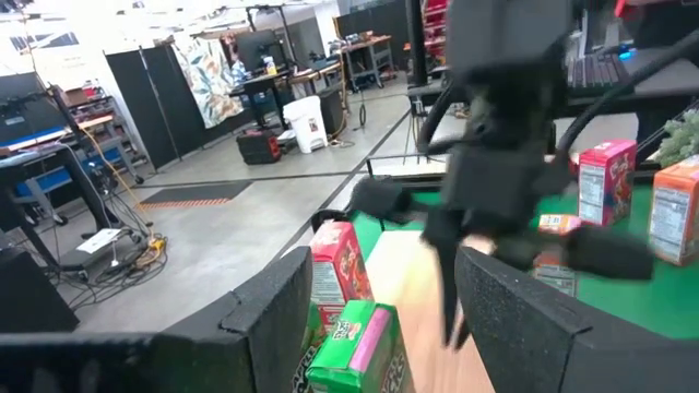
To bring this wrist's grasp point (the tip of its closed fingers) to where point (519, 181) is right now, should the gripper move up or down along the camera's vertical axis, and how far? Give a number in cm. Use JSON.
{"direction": "up", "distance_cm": 2.8}

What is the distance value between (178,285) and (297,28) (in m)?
4.537

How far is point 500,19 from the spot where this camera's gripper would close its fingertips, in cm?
14.4

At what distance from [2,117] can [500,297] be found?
4307 mm

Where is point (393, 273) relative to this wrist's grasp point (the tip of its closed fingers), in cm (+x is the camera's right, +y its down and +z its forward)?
(4.9, 8.7, 40.0)

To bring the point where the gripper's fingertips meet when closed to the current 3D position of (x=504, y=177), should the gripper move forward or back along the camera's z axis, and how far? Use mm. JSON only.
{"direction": "forward", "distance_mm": 72}

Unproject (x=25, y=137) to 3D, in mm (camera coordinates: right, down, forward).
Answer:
(-2926, -564, 3133)

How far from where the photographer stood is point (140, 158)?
5.272 metres

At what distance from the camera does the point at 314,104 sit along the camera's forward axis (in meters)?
4.445

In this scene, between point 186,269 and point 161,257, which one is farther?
point 161,257

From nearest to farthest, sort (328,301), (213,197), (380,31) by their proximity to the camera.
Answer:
(328,301) < (213,197) < (380,31)

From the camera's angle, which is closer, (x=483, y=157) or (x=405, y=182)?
(x=483, y=157)

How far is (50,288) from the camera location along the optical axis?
2184 millimetres

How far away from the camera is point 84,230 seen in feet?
11.663

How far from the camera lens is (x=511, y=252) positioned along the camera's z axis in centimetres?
22.7

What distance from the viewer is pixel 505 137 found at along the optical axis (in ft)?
0.750

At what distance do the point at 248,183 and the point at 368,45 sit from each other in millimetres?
3200

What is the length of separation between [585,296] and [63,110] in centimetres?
333.0

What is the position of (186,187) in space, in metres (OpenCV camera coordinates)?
(-2.091, -0.161, 4.428)

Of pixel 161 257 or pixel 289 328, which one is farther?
pixel 161 257

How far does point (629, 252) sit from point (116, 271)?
330.3 centimetres

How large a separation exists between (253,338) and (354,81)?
20.896 feet

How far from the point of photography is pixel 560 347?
0.061m

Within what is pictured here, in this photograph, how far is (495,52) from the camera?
0.576 ft

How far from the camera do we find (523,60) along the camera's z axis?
0.171 m

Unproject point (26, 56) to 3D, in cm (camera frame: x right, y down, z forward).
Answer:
(-386.5, -170.6, 415.9)

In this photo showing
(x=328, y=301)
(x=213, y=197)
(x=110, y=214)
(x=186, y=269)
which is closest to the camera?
(x=328, y=301)
